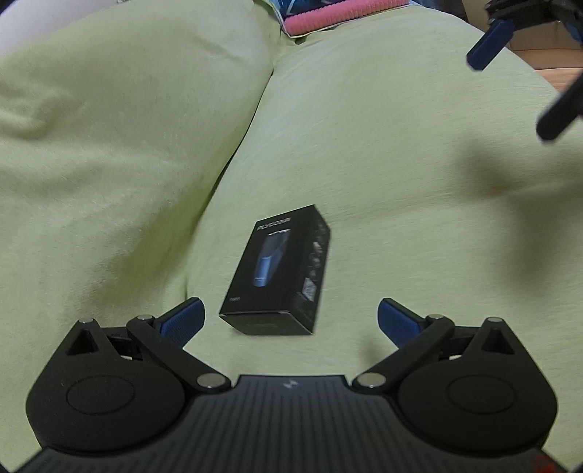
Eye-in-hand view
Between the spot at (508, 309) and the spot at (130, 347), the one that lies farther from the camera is the spot at (508, 309).
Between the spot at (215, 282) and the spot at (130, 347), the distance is two hundred thirty-seven millimetres.
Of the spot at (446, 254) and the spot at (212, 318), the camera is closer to the spot at (446, 254).
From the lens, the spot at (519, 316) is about one hundred forty-two millimetres away.
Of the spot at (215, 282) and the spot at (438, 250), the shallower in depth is the spot at (438, 250).
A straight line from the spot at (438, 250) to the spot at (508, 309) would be seventy-nine millimetres long.
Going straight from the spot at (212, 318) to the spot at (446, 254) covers two hundred fifty millimetres.
